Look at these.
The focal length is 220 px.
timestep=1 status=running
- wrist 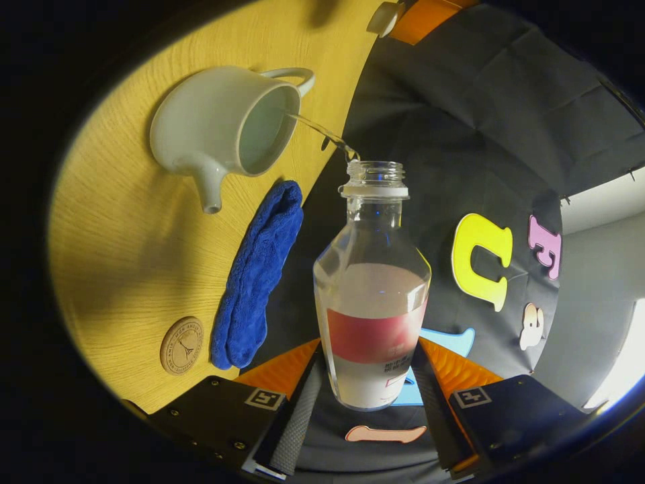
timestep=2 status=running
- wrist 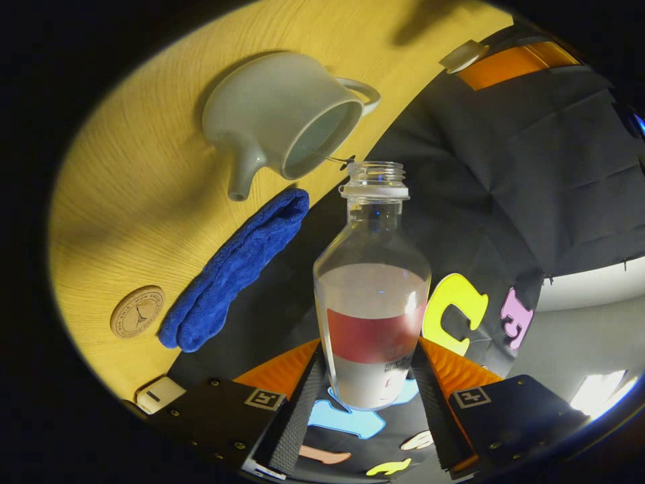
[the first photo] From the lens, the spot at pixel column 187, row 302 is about 0.195 m away.
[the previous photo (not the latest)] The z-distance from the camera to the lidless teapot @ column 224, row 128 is 0.076 m.
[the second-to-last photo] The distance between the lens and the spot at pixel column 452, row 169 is 0.668 m.
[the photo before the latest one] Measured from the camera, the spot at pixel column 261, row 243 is 0.317 m away.
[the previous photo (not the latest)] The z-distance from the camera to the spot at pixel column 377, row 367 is 0.092 m.
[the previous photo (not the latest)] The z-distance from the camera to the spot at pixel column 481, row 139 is 0.696 m.
